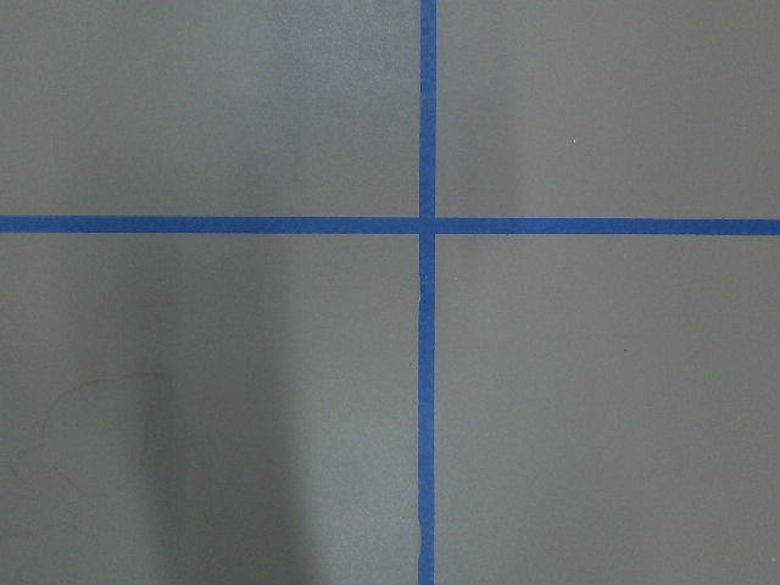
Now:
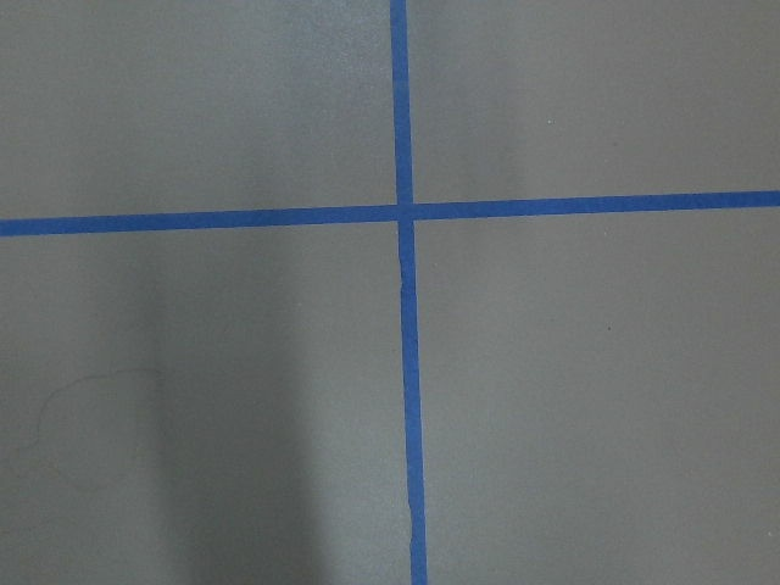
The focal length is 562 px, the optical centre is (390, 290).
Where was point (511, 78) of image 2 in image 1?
[538, 95]
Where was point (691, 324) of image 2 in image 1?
[704, 348]
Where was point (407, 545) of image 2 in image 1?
[415, 560]
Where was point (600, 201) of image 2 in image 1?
[621, 223]
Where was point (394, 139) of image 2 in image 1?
[419, 151]
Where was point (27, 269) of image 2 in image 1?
[37, 269]
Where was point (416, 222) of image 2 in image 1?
[437, 236]
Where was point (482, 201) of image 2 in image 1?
[504, 218]
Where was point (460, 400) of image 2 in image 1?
[474, 416]
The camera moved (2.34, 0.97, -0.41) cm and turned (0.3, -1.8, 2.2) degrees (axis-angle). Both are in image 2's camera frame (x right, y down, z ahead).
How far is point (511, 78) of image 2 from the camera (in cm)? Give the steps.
Match in image 1: (538, 95)
Lens distortion: small
Corrected for the turn = (538, 95) rotated by (-0.3, 1.8, -2.2) degrees = (549, 91)
Parallax in x = 549 − 511 = 38 px
Pixels from centre = 549 − 390 = 159 px
Depth = (focal length × move right − pixels from centre × move ahead) / parallax = (562 × 2.34 − 159 × (-0.41)) / 38 = (1315.08 − (-65.19)) / 38 = 1380.27 / 38 = 36.3 cm
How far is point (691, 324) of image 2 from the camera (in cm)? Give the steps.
Match in image 1: (704, 348)
Lens distortion: small
Corrected for the turn = (704, 348) rotated by (-0.3, 1.8, -2.2) degrees = (730, 339)
Parallax in x = 730 − 691 = 39 px
Pixels from centre = 730 − 390 = 340 px
Depth = (focal length × move right − pixels from centre × move ahead) / parallax = (562 × 2.34 − 340 × (-0.41)) / 39 = (1315.08 − (-139.4)) / 39 = 1454.48 / 39 = 37.3 cm
